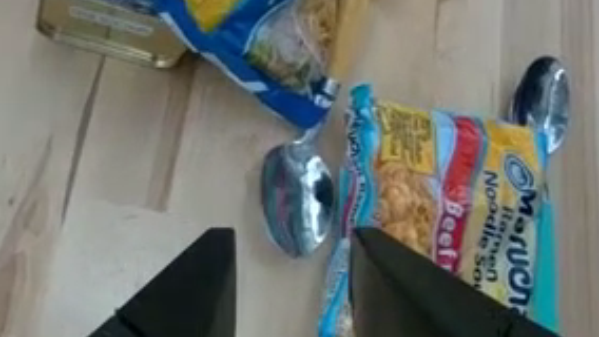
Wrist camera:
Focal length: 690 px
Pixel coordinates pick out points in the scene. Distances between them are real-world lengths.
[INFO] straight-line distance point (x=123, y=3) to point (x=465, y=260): 7.5 inches.
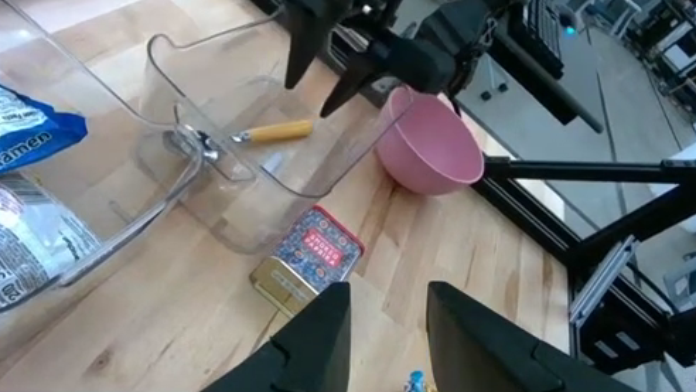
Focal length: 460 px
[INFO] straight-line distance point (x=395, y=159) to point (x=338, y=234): 6.3 inches.
